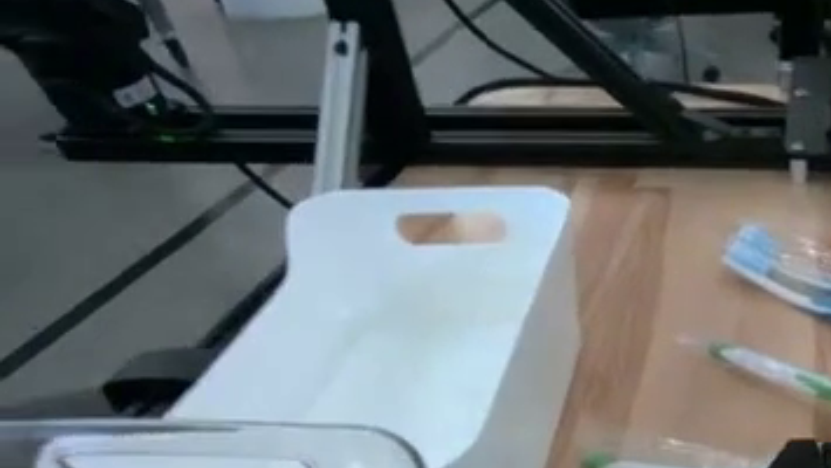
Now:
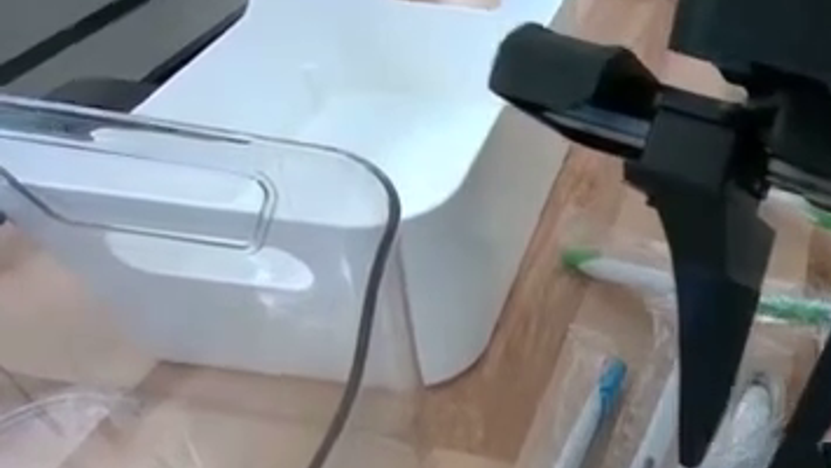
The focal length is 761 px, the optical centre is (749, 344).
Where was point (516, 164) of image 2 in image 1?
[532, 388]
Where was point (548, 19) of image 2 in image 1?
[548, 255]
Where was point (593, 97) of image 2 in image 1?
moved
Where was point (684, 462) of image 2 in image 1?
out of view
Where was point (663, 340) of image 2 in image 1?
out of view
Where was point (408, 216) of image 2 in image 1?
out of view
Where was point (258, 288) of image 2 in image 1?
out of view
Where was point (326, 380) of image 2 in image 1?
out of view
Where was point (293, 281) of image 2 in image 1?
out of view
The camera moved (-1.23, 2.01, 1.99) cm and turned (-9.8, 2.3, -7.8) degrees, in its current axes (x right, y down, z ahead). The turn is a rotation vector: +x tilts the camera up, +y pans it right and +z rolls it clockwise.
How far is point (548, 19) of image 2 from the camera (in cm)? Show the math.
Match in image 1: (548, 255)
Lens distortion: small
Corrected for the turn = (548, 255) rotated by (9.8, -2.3, 7.8) degrees = (530, 87)
Parallax in y = 87 - 19 = 68 px
Pixels from centre = 87 - 344 = -257 px
Depth = (focal length * move down - pixels from centre * move ahead) / parallax = (761 * 2.01 - (-257) * 1.99) / 68 = (1529.61 - (-511.43)) / 68 = 2041.04 / 68 = 30.0 cm
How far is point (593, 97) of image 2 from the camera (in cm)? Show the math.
Match in image 1: it moved, so can't triangulate
Estimated depth: about 18.4 cm
